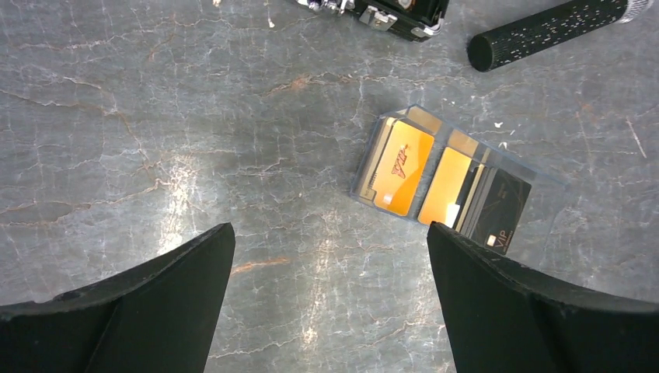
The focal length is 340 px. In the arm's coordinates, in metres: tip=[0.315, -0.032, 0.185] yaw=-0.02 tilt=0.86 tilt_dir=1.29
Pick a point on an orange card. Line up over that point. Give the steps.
Orange card: at (402, 168)
Spot straight below the gripper: (280, 196)
Offset right in the picture ~ 0.118 m
Offset up in the picture ~ 0.026 m
Picture right, in the arm's axes = (cos(yaw), sin(yaw)) = (cos(-0.02), sin(-0.02)) = (1.000, -0.020)
Picture up, in the arm's axes = (-sin(yaw), cos(yaw)) = (0.020, 1.000)
Move = offset right * picture right + offset up * picture up = 0.118 * (1.000, -0.020) + 0.026 * (0.020, 1.000) = (0.119, 0.024) m
Goal = tip + move = (0.315, -0.032) + (0.119, 0.024) = (0.434, -0.008) m
Distance to move = sqrt(0.119**2 + 0.024**2) = 0.121 m
Lined up before moving (within 0.02 m)? 0.121 >= 0.02, so no
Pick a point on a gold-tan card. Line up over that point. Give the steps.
Gold-tan card: at (444, 186)
Spot straight below the gripper: (280, 196)
Offset right in the picture ~ 0.176 m
Offset up in the picture ~ 0.006 m
Picture right, in the arm's axes = (cos(yaw), sin(yaw)) = (cos(-0.02), sin(-0.02)) = (1.000, -0.020)
Picture up, in the arm's axes = (-sin(yaw), cos(yaw)) = (0.020, 1.000)
Move = offset right * picture right + offset up * picture up = 0.176 * (1.000, -0.020) + 0.006 * (0.020, 1.000) = (0.176, 0.002) m
Goal = tip + move = (0.315, -0.032) + (0.176, 0.002) = (0.491, -0.030) m
Distance to move = sqrt(0.176**2 + 0.002**2) = 0.176 m
Lined up before moving (within 0.02 m)? 0.176 >= 0.02, so no
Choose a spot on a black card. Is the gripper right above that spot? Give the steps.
Black card: at (502, 210)
Spot straight below the gripper: (280, 196)
Offset right in the picture ~ 0.236 m
Offset up in the picture ~ -0.020 m
Picture right, in the arm's axes = (cos(yaw), sin(yaw)) = (cos(-0.02), sin(-0.02)) = (1.000, -0.020)
Picture up, in the arm's axes = (-sin(yaw), cos(yaw)) = (0.020, 1.000)
Move = offset right * picture right + offset up * picture up = 0.236 * (1.000, -0.020) + (-0.020) * (0.020, 1.000) = (0.236, -0.025) m
Goal = tip + move = (0.315, -0.032) + (0.236, -0.025) = (0.551, -0.057) m
Distance to move = sqrt(0.236**2 + (-0.025)**2) = 0.237 m
Lined up (within 0.02 m)? 0.237 >= 0.02, so no
